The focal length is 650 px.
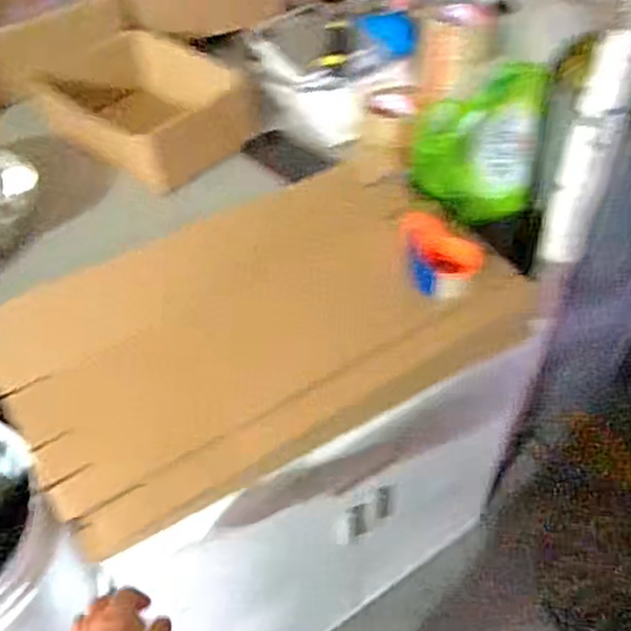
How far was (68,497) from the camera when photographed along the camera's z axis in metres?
0.763

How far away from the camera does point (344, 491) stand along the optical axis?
967mm

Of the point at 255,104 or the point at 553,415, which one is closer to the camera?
the point at 255,104

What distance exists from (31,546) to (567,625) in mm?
1041

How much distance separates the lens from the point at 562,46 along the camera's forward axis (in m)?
0.924

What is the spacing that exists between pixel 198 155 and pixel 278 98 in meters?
0.169

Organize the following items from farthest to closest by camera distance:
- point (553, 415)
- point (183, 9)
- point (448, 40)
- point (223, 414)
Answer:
point (183, 9) → point (553, 415) → point (448, 40) → point (223, 414)

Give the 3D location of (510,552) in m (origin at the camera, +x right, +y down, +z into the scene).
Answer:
(0.422, 0.512, 1.325)

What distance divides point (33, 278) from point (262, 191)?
38.1cm

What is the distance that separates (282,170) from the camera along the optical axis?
1.144 m

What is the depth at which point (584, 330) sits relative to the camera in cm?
130.0

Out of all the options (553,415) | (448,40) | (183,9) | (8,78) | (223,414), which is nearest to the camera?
(223,414)

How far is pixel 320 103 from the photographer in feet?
3.761

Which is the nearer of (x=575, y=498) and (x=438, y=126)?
(x=438, y=126)

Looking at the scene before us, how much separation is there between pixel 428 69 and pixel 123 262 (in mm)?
571

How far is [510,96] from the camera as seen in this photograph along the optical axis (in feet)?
3.444

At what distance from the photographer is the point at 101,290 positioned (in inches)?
38.79

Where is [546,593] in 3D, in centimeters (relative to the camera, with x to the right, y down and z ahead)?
(48.1, 57.8, 126.6)

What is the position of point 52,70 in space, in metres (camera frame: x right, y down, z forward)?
(-0.453, -0.420, 1.220)

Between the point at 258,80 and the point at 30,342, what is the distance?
0.572 meters

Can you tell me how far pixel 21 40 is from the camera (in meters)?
1.225

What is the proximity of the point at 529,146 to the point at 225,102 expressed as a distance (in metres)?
0.510

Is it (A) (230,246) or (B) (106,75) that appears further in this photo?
(B) (106,75)
